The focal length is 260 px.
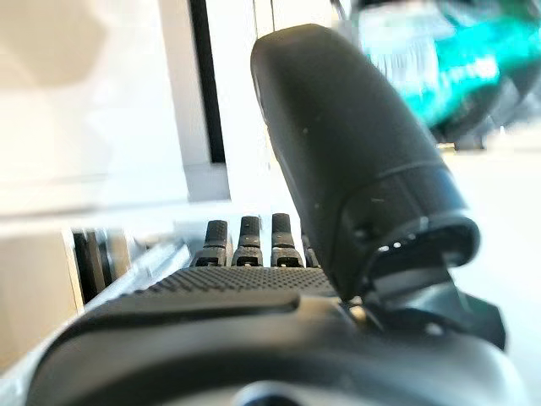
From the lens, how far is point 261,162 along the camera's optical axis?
1.133ft

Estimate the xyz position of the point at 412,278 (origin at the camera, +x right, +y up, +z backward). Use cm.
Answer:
(3.0, -1.6, -5.3)

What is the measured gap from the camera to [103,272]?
417mm

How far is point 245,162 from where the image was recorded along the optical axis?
1.130 ft

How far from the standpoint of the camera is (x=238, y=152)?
0.34 metres

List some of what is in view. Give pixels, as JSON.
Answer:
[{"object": "can", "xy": [414, 60]}]

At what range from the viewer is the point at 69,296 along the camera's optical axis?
0.42 meters

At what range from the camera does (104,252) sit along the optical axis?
41.4 centimetres

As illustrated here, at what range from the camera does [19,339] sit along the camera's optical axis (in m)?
0.43

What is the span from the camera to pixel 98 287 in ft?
1.37
